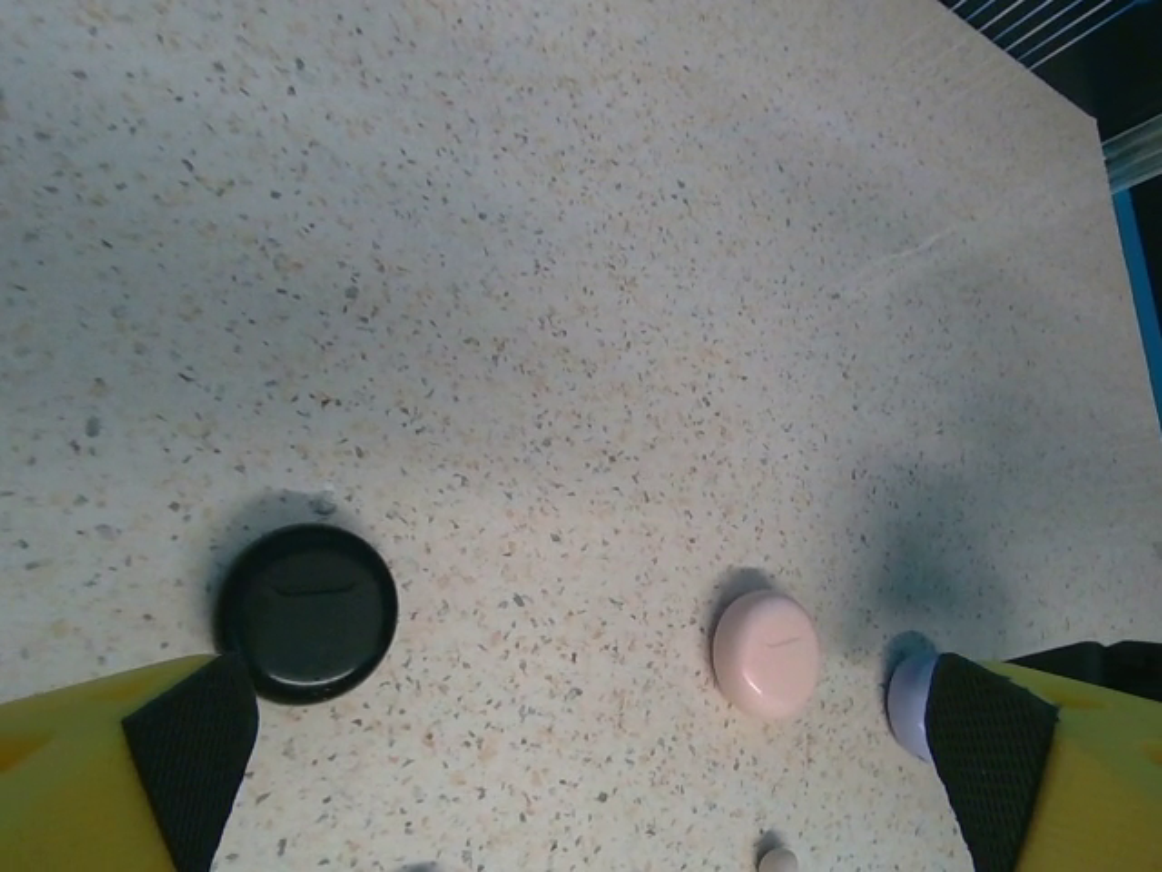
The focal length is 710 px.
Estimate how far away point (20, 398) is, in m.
0.182
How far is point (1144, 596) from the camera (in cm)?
49.1
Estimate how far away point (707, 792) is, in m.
0.266
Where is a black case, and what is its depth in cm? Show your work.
Position in the image: (309, 613)
Edge pixels: (245, 550), (368, 673)
Size in the image = sqrt((368 - 245)^2 + (673 - 550)^2) = 174 px
True size ≈ 4.8 cm
Depth = focal length * true size / size in the image = 710 * 4.8 / 174 = 19.6 cm
